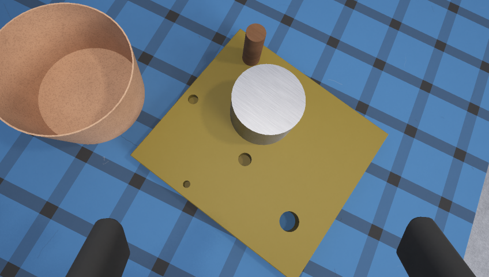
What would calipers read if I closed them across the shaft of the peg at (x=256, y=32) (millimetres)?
15 millimetres
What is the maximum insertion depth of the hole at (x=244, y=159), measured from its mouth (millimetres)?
10 millimetres
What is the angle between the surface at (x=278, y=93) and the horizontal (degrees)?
0°
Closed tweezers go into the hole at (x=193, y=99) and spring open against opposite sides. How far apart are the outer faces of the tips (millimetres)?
8 millimetres
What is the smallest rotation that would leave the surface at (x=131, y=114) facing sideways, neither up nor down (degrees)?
7°
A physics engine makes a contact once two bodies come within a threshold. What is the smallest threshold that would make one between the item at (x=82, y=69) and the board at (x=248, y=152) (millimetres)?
18 millimetres
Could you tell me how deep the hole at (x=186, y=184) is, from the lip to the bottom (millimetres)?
9 millimetres
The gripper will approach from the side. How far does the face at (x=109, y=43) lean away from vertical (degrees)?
7°
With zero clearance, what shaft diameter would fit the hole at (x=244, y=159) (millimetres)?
11 millimetres
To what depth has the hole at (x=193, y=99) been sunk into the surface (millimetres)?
6 millimetres
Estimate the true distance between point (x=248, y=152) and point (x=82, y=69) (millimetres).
157 millimetres
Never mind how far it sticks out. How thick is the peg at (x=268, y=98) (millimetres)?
54 millimetres
